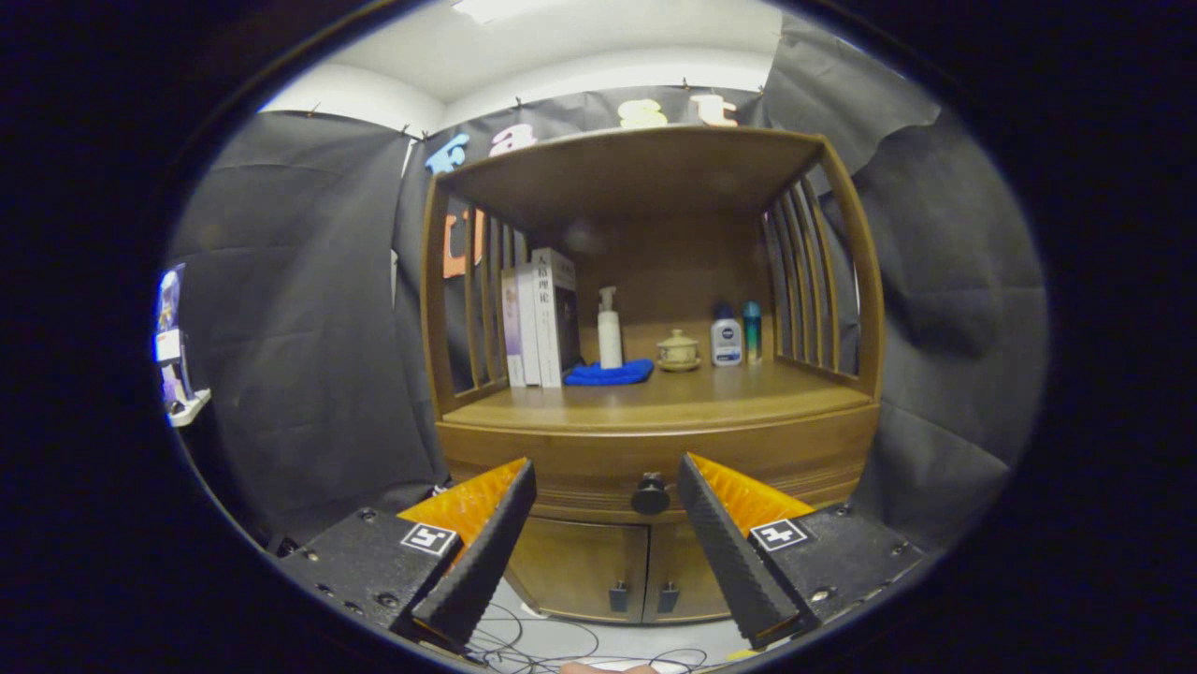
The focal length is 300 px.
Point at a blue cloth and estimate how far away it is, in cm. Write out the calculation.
Location: (587, 375)
Endpoints: (566, 378), (652, 369)
Span in the image = √((652 - 566)² + (378 - 369)²) = 86 px
Physical span ≈ 14.8 cm
Depth = focal length · physical span / span in the image = 300 · 14.8 / 86 = 51.6 cm
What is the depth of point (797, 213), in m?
0.39
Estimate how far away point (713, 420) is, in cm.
28.3
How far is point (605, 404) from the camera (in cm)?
37.8
